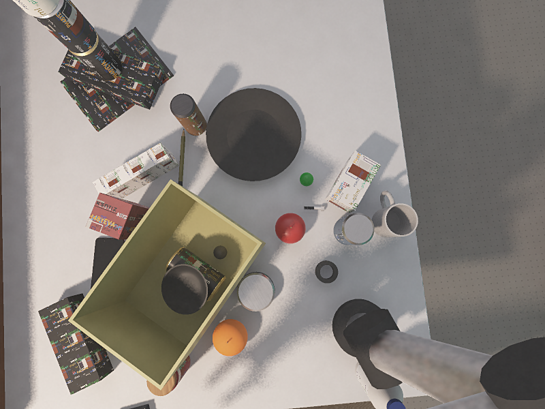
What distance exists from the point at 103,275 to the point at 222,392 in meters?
0.398

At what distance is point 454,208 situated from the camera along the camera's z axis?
1.508 m

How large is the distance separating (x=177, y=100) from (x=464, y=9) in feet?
4.886

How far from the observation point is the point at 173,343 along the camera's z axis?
0.798 metres

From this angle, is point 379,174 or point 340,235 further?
point 379,174

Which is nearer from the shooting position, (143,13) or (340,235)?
(340,235)

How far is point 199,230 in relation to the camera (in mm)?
859

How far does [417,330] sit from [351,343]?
0.885ft

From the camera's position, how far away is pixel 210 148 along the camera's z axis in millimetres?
865

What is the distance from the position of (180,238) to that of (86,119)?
1.239 ft

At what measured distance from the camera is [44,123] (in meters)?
0.895

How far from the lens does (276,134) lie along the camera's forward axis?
2.887 ft

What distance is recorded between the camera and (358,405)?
4.167 feet

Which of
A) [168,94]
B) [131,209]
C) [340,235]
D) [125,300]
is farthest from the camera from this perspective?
[168,94]

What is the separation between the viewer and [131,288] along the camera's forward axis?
0.826 meters

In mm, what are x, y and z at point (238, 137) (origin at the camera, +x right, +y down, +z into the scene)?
(-83, -163, 881)

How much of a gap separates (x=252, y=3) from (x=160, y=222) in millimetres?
605

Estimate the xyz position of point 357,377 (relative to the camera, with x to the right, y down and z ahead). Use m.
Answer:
(0.187, 0.381, 0.801)

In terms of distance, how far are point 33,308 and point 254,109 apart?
0.701m

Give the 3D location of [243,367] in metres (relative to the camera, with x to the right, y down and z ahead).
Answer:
(-0.066, 0.371, 0.826)

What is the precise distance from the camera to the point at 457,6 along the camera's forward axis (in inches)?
63.15

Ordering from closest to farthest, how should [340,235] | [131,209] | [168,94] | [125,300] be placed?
[131,209]
[340,235]
[125,300]
[168,94]

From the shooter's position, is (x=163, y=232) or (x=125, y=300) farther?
(x=125, y=300)
